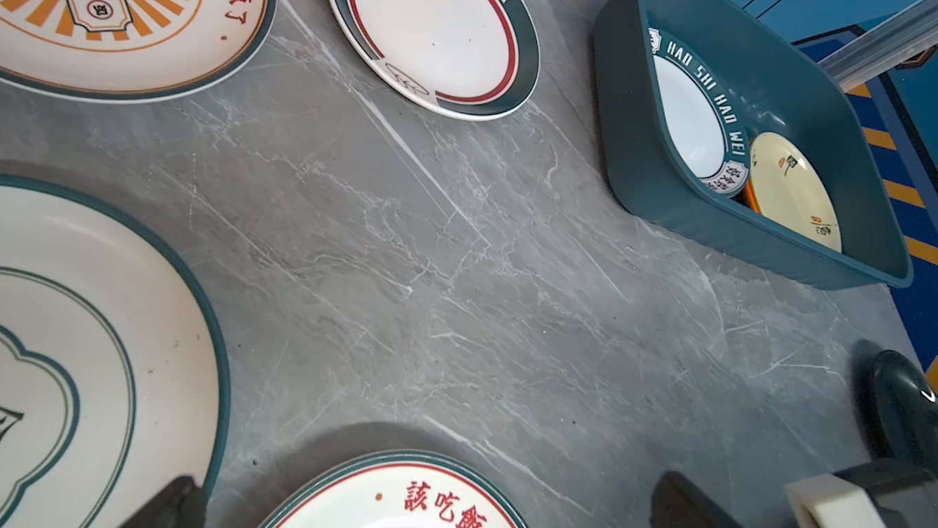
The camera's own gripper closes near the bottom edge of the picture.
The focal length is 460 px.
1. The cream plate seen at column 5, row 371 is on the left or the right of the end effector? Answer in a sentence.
The side of the gripper that the cream plate seen at column 5, row 371 is on is the left.
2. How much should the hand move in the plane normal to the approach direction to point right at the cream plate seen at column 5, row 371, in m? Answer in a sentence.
The alignment correction needed for the cream plate seen at column 5, row 371 in the gripper's frame is 0.16 m left and 0.04 m down.
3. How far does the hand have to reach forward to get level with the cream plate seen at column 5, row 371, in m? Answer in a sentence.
For the fingertips to be even with the cream plate seen at column 5, row 371, the arm must advance 0.08 m.
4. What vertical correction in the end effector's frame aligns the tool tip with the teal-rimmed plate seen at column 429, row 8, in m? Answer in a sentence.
The up/down offset of the teal-rimmed plate seen at column 429, row 8 from the tool axis, in the tool frame, is 0.07 m up.
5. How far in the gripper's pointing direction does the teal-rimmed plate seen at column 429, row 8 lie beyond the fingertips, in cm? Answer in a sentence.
Along the gripper's pointing direction, the teal-rimmed plate seen at column 429, row 8 lies ahead of the fingertips by 34 cm.
